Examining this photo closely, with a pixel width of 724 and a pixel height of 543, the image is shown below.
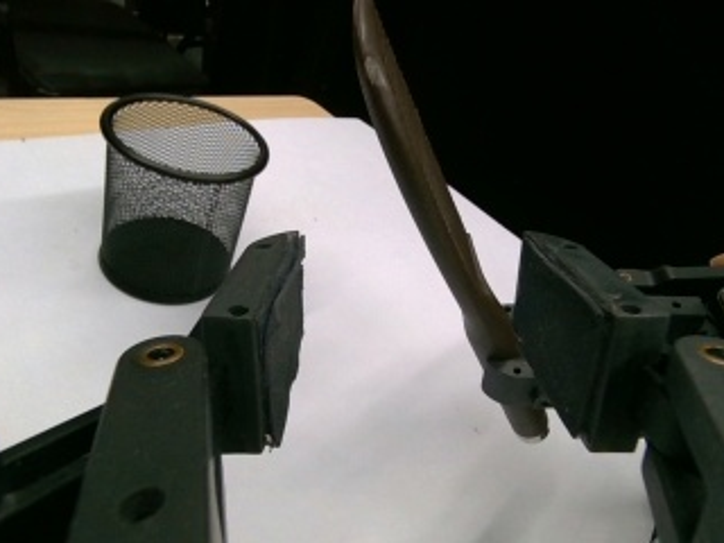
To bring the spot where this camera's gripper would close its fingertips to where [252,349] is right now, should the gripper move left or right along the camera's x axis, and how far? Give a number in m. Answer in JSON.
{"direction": "left", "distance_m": 0.030}

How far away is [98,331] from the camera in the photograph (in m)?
0.279

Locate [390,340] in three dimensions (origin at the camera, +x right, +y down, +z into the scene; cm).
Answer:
(2.1, 5.0, 35.8)

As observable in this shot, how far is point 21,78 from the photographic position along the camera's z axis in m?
0.882

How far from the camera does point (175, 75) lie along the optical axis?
1.064 metres

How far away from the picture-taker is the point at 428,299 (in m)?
0.410

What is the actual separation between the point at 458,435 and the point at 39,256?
0.282 m

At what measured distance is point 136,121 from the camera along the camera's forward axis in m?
0.293

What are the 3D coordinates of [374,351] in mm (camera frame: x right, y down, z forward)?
(9, 56, 343)

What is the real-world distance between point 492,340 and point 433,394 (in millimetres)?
162

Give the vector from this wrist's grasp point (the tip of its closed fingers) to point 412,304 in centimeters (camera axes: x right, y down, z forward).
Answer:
(2.8, 2.5, 28.8)

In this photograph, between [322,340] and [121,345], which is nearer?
[121,345]

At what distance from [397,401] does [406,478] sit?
0.171 ft

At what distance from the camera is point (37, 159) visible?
0.368 m

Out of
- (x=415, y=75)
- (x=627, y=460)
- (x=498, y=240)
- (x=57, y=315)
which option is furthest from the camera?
(x=415, y=75)

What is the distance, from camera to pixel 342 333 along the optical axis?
1.135 ft

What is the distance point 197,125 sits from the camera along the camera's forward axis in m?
0.314

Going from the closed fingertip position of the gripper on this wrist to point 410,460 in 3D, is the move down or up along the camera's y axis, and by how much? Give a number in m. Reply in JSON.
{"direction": "down", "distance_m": 0.109}

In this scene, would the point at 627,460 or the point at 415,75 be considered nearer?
the point at 627,460

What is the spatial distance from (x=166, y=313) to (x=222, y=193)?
0.089m

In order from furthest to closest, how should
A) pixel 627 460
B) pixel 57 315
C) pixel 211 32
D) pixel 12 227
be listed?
pixel 211 32 → pixel 627 460 → pixel 12 227 → pixel 57 315

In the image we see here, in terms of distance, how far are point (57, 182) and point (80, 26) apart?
917 millimetres

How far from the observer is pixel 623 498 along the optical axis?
323 mm

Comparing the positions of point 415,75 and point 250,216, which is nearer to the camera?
point 250,216

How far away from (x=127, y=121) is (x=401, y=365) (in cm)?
23.0

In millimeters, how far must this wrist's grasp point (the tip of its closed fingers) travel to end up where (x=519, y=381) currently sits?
95

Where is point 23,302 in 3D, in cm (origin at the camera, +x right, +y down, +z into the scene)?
(-18.7, 1.7, 27.6)
